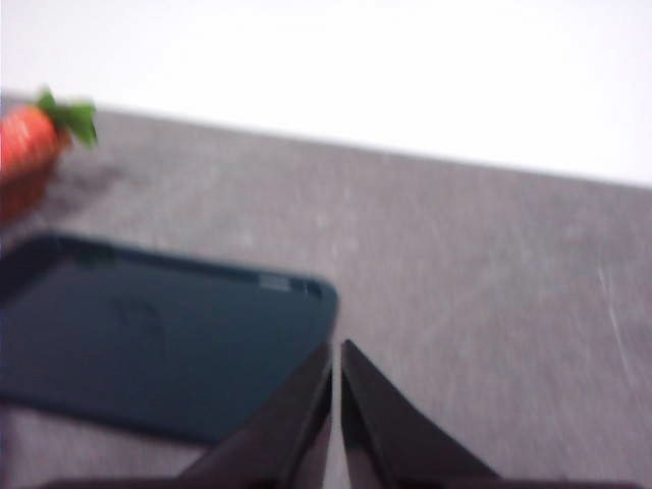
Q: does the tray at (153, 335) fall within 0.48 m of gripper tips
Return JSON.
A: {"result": true}
